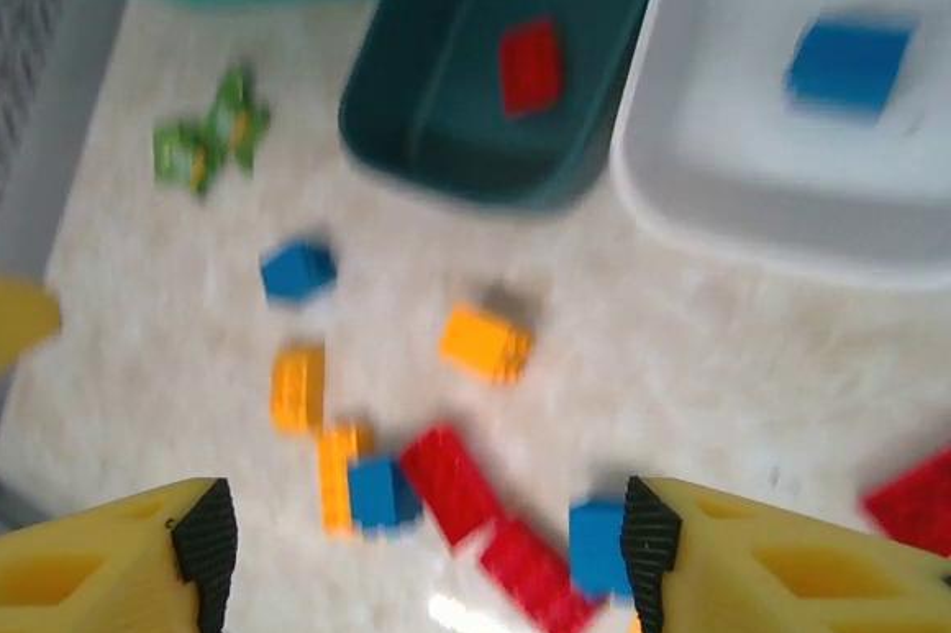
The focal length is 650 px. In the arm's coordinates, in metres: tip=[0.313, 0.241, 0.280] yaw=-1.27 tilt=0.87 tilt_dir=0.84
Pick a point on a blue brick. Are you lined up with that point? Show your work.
Blue brick: at (848, 64)
Spot straight below the gripper: (711, 459)
Error right in the picture ≈ 0.084 m
Error up in the picture ≈ 0.172 m
Picture right, in the arm's axes = (cos(yaw), sin(yaw)) = (cos(-1.27), sin(-1.27)) = (0.296, -0.955)
Picture up, in the arm's axes = (-sin(yaw), cos(yaw)) = (0.955, 0.296)
Move = error right · picture right + error up · picture up = 0.084 · (0.296, -0.955) + 0.172 · (0.955, 0.296) = (0.189, -0.029) m
Target = tip + move = (0.313, 0.241) + (0.189, -0.029) = (0.502, 0.212) m
Length of the move = √(0.189² + (-0.029)²) = 0.191 m
Lined up (within 0.02 m)? 0.191 ≥ 0.02, so no
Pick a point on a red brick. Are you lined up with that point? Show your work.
Red brick: at (530, 68)
Spot straight below the gripper: (711, 459)
Error right in the picture ≈ -0.071 m
Error up in the picture ≈ 0.224 m
Picture right, in the arm's axes = (cos(yaw), sin(yaw)) = (cos(-1.27), sin(-1.27)) = (0.296, -0.955)
Picture up, in the arm's axes = (-sin(yaw), cos(yaw)) = (0.955, 0.296)
Move = error right · picture right + error up · picture up = -0.071 · (0.296, -0.955) + 0.224 · (0.955, 0.296) = (0.193, 0.134) m
Target = tip + move = (0.313, 0.241) + (0.193, 0.134) = (0.506, 0.375) m
Length of the move = √(0.193² + 0.134²) = 0.235 m
Lined up (within 0.02 m)? 0.235 ≥ 0.02, so no
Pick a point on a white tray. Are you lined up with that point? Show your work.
White tray: at (720, 146)
Spot straight below the gripper: (711, 459)
Error right in the picture ≈ 0.024 m
Error up in the picture ≈ 0.159 m
Picture right, in the arm's axes = (cos(yaw), sin(yaw)) = (cos(-1.27), sin(-1.27)) = (0.296, -0.955)
Picture up, in the arm's axes = (-sin(yaw), cos(yaw)) = (0.955, 0.296)
Move = error right · picture right + error up · picture up = 0.024 · (0.296, -0.955) + 0.159 · (0.955, 0.296) = (0.159, 0.024) m
Target = tip + move = (0.313, 0.241) + (0.159, 0.024) = (0.472, 0.265) m
Length of the move = √(0.159² + 0.024²) = 0.161 m
Lined up (within 0.02 m)? 0.161 ≥ 0.02, so no
